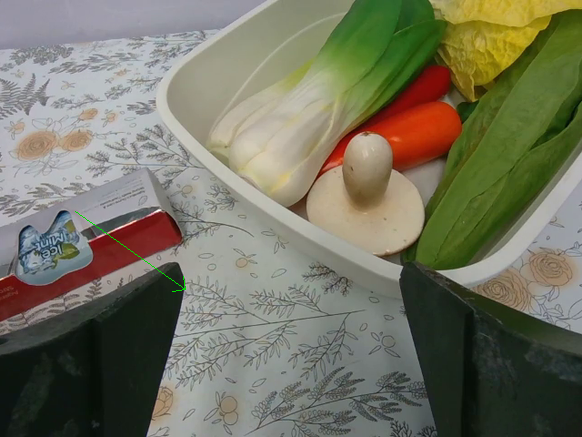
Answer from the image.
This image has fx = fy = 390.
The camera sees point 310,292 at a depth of 27.3 centimeters.
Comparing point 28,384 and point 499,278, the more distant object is point 499,278.
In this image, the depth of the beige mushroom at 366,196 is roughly 24.6 centimeters.
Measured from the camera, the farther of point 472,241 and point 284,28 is point 284,28.
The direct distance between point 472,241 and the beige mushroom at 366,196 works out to 7.3 centimeters.
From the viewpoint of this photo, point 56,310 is 28.2 centimeters away.
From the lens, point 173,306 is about 13.9 centimeters away.
